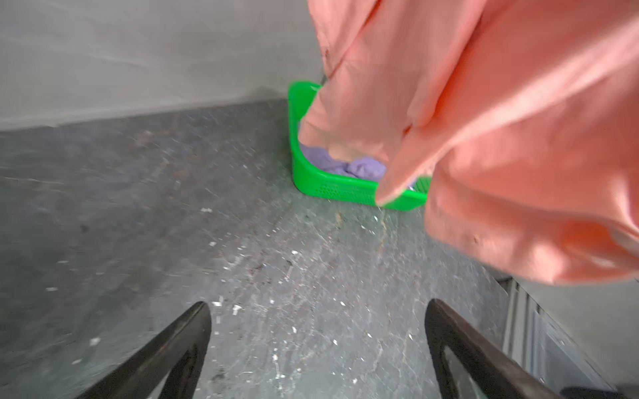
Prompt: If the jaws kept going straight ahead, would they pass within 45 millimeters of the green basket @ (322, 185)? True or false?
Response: False.

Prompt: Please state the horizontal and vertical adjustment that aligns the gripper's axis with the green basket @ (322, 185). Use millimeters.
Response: You'd move 11 millimeters right and 79 millimeters down.

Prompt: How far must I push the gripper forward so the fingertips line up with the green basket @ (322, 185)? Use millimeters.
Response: Still 289 millimeters.

